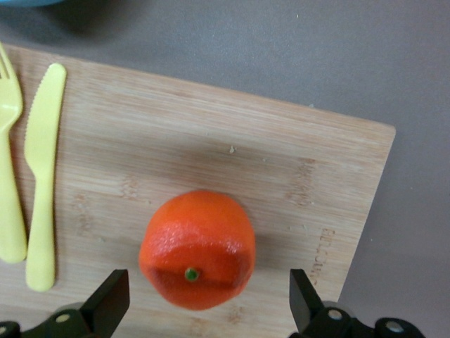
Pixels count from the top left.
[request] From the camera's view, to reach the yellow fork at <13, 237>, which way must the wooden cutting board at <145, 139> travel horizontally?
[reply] Left.
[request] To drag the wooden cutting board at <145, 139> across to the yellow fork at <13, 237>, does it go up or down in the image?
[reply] Down.
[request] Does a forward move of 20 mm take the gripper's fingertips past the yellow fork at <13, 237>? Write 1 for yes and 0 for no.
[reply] 0
